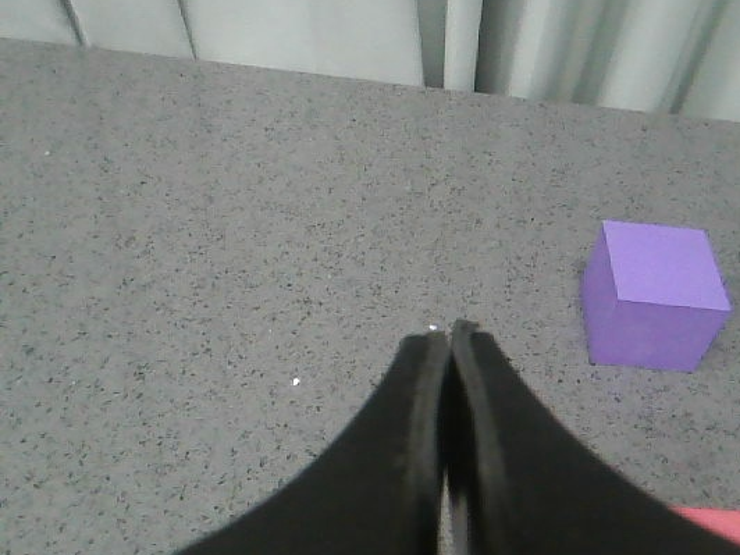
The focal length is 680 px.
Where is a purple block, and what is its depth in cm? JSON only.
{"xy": [654, 294], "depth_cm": 36.6}
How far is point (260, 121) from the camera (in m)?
0.532
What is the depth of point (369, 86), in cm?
57.8
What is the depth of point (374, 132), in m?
0.536
